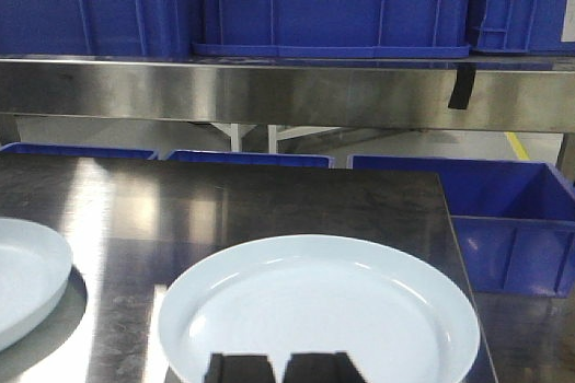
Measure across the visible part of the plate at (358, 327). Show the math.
Actual size ~ 18.0 cm
Edge pixels: (163, 301), (478, 343)
Size in the image = sqrt((478 - 163)**2 + (343 - 301)**2) = 318 px
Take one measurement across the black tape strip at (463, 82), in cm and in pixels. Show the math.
Actual size ~ 4.3 cm
Edge pixels: (457, 109), (468, 63)
Size in the image = sqrt((468 - 457)**2 + (109 - 63)**2) = 47 px
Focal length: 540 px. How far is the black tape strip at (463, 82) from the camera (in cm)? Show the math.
Distance from the camera = focal length * actual size / size in the image = 540 * 4.3 / 47 = 49.4 cm
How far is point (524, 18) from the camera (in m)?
0.652
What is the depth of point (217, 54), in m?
0.692
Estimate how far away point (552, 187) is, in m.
1.054
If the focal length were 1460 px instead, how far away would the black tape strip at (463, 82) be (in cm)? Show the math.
Distance from the camera = focal length * actual size / size in the image = 1460 * 4.3 / 47 = 133.6 cm
